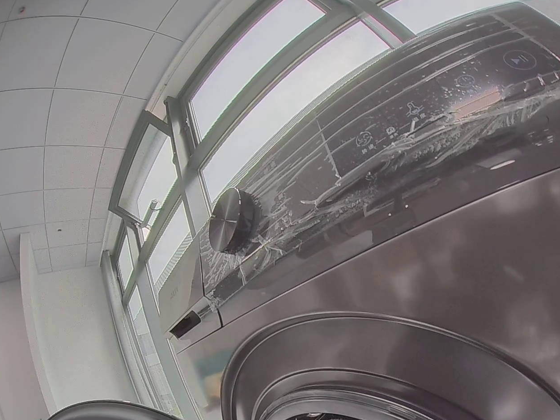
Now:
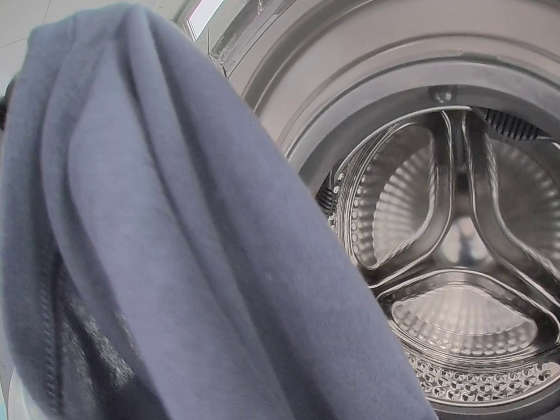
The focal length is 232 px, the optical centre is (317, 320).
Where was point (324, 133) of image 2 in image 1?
[299, 413]
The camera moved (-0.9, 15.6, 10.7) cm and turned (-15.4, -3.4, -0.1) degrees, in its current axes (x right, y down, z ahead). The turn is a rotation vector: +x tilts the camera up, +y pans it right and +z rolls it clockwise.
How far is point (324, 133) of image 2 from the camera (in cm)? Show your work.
In image 1: (299, 413)
Lens distortion: too large to triangulate
Depth ≈ 13.0 cm
